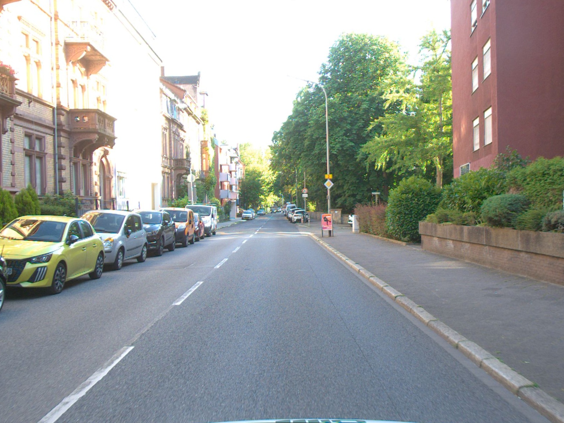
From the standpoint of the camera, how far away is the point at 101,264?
14.1m

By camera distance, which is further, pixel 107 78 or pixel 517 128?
pixel 107 78

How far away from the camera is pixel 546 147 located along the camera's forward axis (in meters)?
22.4

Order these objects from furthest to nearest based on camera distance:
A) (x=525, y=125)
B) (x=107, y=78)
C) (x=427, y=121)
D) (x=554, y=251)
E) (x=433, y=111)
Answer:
(x=433, y=111) > (x=427, y=121) > (x=107, y=78) > (x=525, y=125) > (x=554, y=251)

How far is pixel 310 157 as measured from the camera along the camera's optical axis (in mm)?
56172

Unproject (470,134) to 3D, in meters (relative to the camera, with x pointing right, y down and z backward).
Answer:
(9.73, -3.81, -29.19)

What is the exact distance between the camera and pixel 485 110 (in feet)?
82.7

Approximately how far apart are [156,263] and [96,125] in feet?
37.7

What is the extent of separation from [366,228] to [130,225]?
18038 mm

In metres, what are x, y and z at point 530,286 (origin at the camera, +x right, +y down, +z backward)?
(4.49, 1.29, -10.21)

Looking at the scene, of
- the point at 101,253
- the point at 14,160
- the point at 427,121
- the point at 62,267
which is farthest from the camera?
the point at 427,121

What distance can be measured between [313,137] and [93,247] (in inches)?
1691

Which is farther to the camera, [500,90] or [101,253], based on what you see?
[500,90]

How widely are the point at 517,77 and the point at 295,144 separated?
36.9m

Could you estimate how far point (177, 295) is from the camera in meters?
10.3

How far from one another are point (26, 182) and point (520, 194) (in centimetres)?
1866

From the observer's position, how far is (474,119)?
92.2 feet

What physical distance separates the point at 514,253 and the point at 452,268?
1.72 metres

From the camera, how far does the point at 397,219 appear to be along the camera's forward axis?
22.9 meters

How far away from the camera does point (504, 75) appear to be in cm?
2263

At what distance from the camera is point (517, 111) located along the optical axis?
22579 mm

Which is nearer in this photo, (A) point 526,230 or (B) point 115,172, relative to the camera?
(A) point 526,230

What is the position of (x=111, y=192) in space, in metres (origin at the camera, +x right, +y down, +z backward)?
(-10.20, -1.06, -34.12)
